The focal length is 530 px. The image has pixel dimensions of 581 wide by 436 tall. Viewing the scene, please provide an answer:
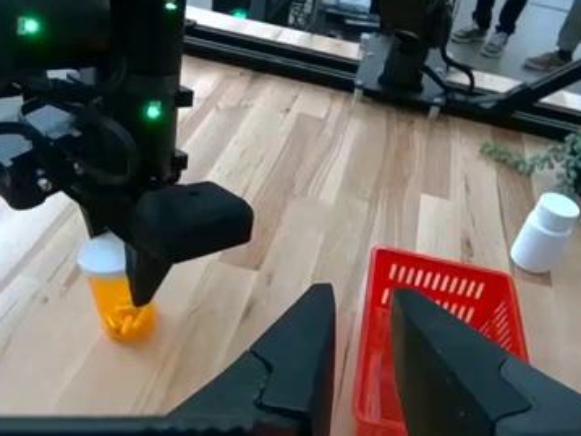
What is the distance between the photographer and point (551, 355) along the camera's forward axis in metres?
0.416

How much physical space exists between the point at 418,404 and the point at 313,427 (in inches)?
1.24

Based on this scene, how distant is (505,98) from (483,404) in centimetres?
72.3

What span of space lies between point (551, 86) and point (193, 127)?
0.466m

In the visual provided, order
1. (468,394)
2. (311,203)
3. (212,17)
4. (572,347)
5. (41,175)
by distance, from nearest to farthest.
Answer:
(468,394)
(41,175)
(572,347)
(311,203)
(212,17)

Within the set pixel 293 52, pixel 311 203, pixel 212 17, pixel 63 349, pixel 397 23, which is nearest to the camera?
pixel 63 349

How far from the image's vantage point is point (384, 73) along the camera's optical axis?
719 mm

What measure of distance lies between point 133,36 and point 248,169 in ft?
0.965

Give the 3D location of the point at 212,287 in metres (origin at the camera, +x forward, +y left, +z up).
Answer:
(0.434, 0.063, -0.057)

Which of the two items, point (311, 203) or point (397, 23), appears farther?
point (397, 23)

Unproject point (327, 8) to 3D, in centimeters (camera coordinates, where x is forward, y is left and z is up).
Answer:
(271.7, -19.6, 108.2)

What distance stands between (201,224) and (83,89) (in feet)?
0.303

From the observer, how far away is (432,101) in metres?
0.702

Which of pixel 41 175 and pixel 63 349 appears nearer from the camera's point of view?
pixel 41 175

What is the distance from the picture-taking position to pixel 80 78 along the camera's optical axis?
0.290m

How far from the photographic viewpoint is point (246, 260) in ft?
1.518

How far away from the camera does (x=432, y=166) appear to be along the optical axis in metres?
0.617

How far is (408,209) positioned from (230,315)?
0.760 ft

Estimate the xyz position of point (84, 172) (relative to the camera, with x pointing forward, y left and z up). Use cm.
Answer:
(29.8, 11.4, 2.5)

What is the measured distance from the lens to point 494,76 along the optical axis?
793 millimetres

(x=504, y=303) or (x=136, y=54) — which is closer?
(x=136, y=54)

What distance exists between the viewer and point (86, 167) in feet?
0.943

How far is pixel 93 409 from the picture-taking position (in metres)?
0.344
